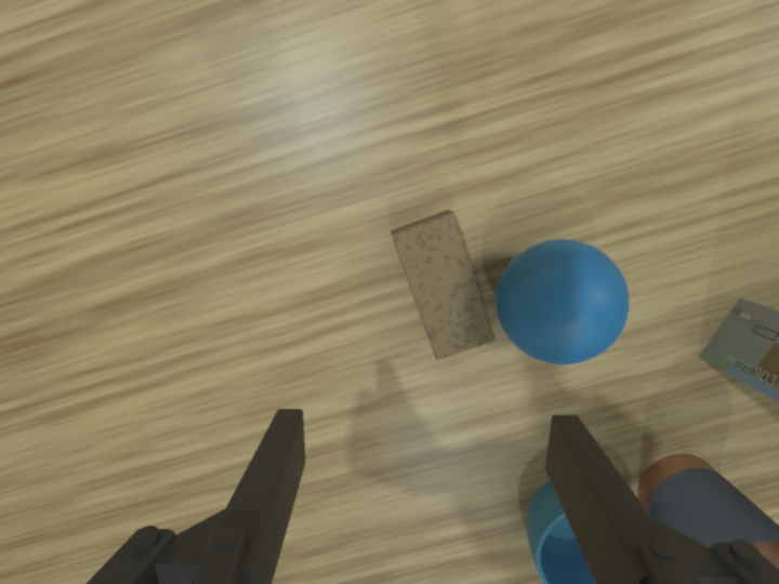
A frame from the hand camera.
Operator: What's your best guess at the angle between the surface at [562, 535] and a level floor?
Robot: around 0 degrees
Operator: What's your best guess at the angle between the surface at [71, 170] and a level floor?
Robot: around 0 degrees
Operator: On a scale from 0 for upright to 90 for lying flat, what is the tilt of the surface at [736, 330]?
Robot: around 0 degrees
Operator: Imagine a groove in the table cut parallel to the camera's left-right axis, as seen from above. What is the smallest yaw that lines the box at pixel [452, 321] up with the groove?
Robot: around 70 degrees
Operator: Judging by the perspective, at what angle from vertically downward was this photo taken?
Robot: around 13 degrees
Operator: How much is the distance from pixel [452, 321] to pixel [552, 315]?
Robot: around 0.055 m
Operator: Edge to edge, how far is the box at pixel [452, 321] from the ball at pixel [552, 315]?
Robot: around 0.005 m
